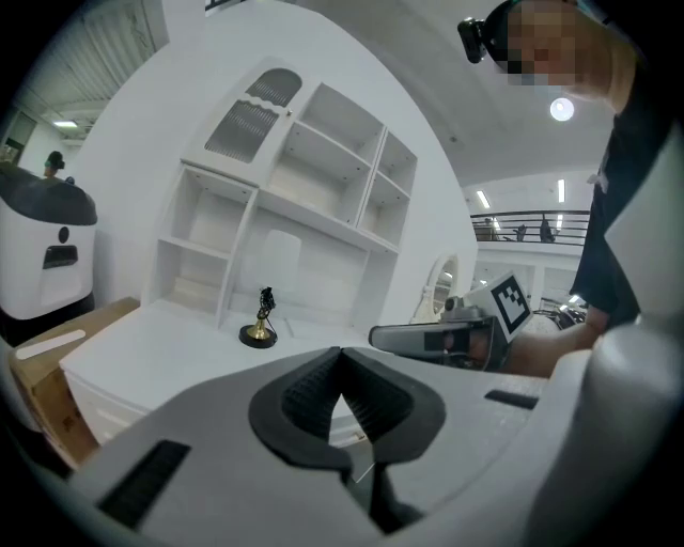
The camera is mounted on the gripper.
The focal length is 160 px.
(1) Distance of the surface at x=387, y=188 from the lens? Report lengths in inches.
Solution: 30.7in.
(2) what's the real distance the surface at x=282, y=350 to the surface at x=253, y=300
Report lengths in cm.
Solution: 32.7cm.
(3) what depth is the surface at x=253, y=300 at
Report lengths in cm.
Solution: 70.2cm.
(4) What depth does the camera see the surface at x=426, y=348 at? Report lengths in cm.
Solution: 14.1cm.
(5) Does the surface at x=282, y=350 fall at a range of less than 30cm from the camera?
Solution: No.
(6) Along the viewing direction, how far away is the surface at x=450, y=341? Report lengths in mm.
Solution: 139mm.
